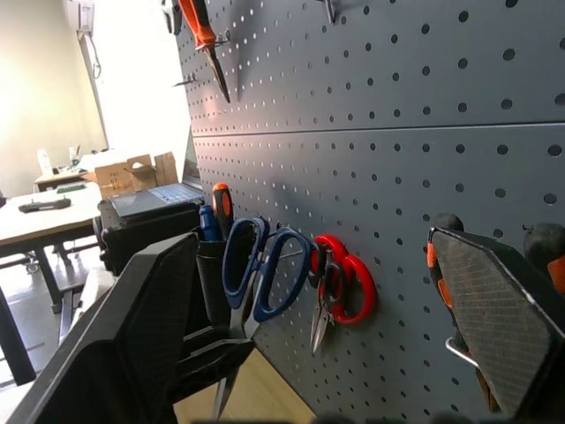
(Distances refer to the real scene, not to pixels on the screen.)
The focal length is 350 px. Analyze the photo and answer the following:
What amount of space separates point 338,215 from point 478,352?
25.4 cm

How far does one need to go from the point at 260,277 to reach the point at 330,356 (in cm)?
20.2

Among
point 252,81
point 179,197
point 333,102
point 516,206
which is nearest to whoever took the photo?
point 516,206

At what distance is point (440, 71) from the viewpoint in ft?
0.703

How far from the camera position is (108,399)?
62 millimetres

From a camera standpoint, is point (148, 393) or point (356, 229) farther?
point (356, 229)

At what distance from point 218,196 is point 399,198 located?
23.5 centimetres

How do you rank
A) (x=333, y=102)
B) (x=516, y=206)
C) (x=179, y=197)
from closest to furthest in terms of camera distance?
(x=516, y=206) → (x=333, y=102) → (x=179, y=197)

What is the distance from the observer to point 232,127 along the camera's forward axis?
496mm

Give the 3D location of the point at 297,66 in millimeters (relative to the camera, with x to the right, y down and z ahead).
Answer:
(18, -139, 330)

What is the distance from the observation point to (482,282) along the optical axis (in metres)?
0.081

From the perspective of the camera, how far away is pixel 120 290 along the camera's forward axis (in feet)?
0.231

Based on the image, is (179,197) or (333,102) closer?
(333,102)

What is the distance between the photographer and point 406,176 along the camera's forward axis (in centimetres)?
25.6

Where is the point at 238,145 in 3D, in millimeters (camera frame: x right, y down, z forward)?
(-56, -97, 500)

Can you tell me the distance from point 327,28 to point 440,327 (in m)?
0.249

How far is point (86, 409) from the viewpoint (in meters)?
0.058

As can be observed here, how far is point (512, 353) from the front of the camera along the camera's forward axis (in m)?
0.070

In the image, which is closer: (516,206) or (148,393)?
(148,393)

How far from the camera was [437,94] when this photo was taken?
0.221 m

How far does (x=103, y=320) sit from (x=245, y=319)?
8.03 inches

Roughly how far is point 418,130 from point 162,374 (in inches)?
8.85

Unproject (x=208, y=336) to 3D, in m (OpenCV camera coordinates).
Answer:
(-0.051, 0.091, 0.255)
